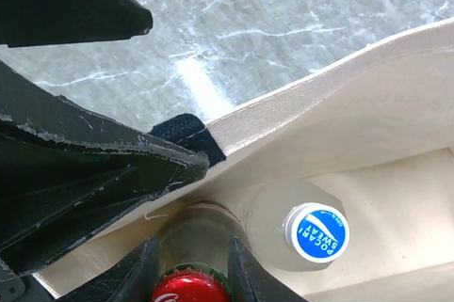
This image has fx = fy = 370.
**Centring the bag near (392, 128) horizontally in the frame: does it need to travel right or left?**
left

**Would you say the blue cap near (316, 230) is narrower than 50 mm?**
yes

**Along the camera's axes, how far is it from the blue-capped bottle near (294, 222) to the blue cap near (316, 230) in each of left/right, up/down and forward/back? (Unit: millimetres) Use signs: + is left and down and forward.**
-11, +4, +0

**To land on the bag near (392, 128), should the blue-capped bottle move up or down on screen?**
up

